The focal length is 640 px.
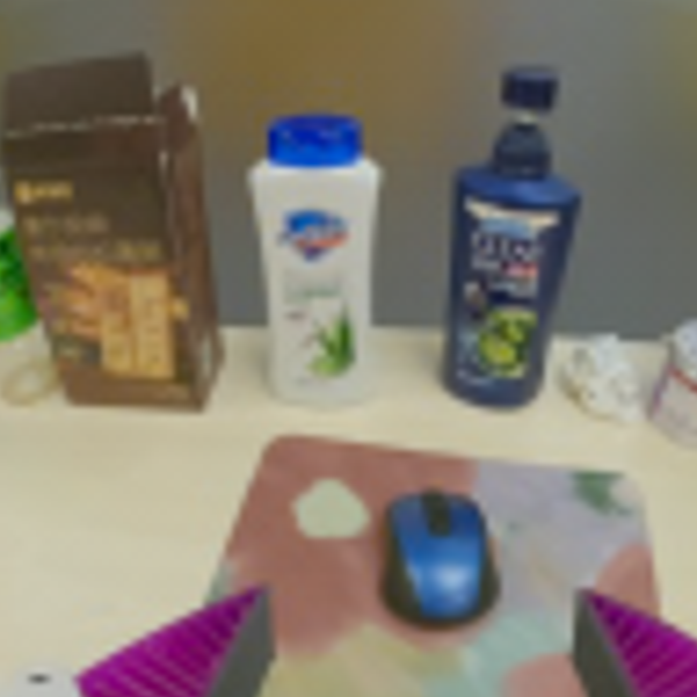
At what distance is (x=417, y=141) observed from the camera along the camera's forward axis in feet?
1.776

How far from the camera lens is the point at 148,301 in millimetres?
405

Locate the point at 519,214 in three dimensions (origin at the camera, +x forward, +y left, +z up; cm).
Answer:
(36.5, -10.0, 8.1)

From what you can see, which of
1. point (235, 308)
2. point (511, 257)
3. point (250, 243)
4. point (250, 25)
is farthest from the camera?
point (235, 308)

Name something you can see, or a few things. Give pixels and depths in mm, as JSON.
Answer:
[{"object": "brown box", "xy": [112, 243], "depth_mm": 380}, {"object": "dark blue bottle", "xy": [511, 243], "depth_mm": 376}, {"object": "white bottle", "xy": [315, 250], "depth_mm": 388}, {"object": "multicoloured mouse mat", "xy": [344, 526], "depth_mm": 375}]

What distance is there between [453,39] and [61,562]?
1.602 ft

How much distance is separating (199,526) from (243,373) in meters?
0.151

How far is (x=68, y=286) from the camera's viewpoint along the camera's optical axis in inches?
15.85

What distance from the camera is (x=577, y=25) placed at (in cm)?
45.8

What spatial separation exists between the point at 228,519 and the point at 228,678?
0.914 ft

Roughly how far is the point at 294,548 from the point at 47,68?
0.322 meters

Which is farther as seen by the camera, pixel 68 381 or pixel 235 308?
pixel 235 308

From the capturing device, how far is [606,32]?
457 millimetres

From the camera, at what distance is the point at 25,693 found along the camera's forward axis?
90 millimetres

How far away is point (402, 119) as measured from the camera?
0.531 m

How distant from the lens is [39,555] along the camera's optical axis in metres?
0.357

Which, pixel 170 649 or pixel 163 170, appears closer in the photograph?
pixel 170 649

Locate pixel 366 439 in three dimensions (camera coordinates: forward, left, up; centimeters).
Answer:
(43.7, -1.2, -6.2)
